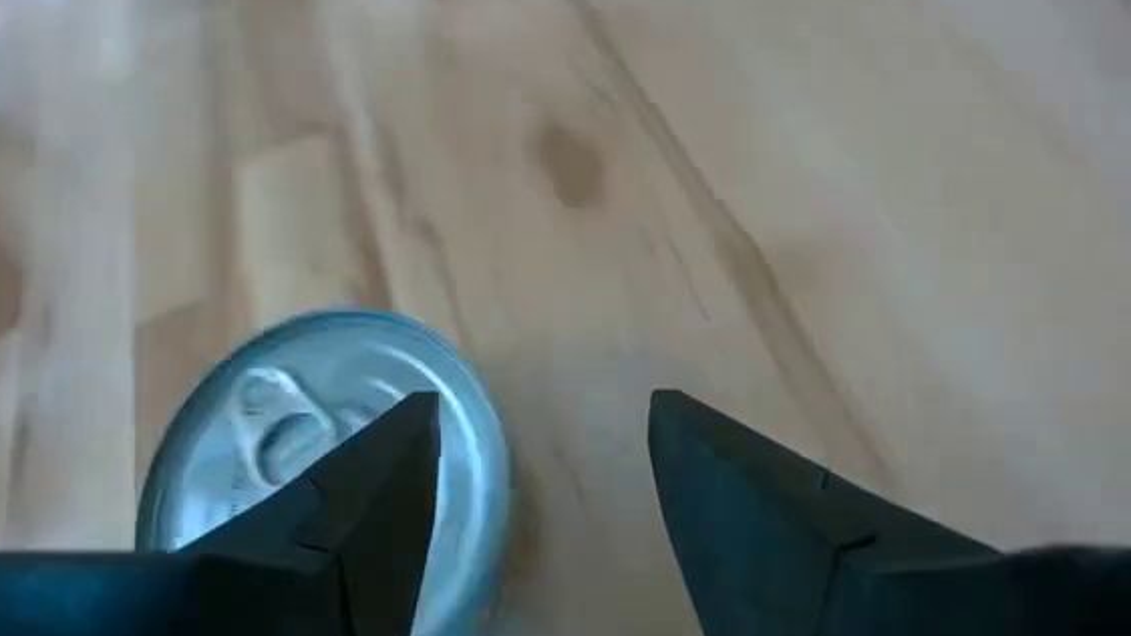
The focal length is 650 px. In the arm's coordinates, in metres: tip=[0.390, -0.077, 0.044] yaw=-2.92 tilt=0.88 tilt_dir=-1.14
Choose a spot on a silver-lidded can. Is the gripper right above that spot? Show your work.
Silver-lidded can: pixel (335, 365)
Going straight down, the gripper lands at: (592, 500)
Error right in the picture: about -0.052 m
Error up in the picture: about 0.025 m
Picture right, in the arm's axes = (cos(yaw), sin(yaw)) = (cos(-2.92), sin(-2.92)) = (-0.976, -0.220)
Picture up, in the arm's axes = (-sin(yaw), cos(yaw)) = (0.220, -0.976)
Move = error right * picture right + error up * picture up = -0.052 * (-0.976, -0.220) + 0.025 * (0.220, -0.976) = (0.056, -0.013) m
New position = tip + move = (0.390, -0.077) + (0.056, -0.013) = (0.446, -0.090) m
Distance to move = sqrt(0.056^2 + (-0.013)^2) = 0.057 m
Lined up (within 0.02 m)? 0.057 >= 0.02, so no
